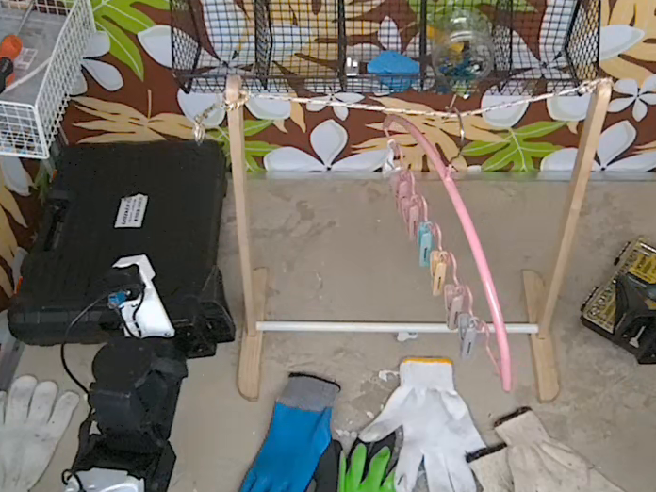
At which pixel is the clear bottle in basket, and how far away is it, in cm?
(467, 32), 93.5 cm
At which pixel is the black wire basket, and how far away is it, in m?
(347, 18), 0.993 m
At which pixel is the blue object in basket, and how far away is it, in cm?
(398, 73), 95.6 cm
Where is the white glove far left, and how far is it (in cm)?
(22, 424), 93.6 cm
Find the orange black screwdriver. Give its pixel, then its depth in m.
(0, 72), 0.813 m
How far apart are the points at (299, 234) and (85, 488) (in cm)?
62.2
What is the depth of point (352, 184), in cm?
123.0
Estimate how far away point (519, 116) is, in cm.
117.6
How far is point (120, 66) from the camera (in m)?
1.091
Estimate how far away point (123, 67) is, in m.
1.093
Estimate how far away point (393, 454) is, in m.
0.891
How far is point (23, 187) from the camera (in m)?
1.127
